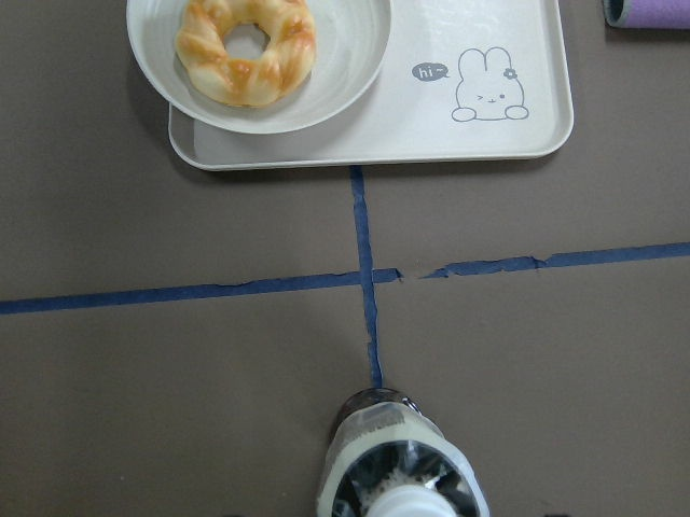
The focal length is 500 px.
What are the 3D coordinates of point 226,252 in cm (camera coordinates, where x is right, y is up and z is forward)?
(-9.0, 0.3, 37.7)

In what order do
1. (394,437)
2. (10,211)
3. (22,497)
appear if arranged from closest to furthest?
(394,437) → (22,497) → (10,211)

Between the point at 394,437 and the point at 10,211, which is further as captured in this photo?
the point at 10,211

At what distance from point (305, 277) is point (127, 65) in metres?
0.230

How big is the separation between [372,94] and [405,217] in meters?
0.104

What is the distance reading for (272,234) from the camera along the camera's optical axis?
0.379 m

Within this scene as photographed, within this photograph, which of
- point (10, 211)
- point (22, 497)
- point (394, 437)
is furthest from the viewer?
point (10, 211)

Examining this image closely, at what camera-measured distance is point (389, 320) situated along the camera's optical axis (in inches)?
14.45

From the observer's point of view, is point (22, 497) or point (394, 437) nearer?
point (394, 437)

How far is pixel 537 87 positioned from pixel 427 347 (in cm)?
22.5

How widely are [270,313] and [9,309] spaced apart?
0.642ft

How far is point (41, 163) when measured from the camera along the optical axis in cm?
39.2

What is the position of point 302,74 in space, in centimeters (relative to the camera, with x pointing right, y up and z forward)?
(-3.3, 13.6, 37.3)

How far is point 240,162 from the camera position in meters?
0.386

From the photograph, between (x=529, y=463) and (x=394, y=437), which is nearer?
(x=394, y=437)

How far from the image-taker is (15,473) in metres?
0.350

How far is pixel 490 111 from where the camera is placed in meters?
0.395

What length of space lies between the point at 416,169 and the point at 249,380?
0.203m

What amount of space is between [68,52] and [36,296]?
20.2 centimetres

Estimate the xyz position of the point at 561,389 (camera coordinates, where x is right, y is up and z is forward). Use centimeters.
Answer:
(15.4, -9.5, 35.7)

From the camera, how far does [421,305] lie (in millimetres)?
369

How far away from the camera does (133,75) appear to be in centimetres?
40.5

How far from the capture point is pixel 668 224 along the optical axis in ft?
1.242
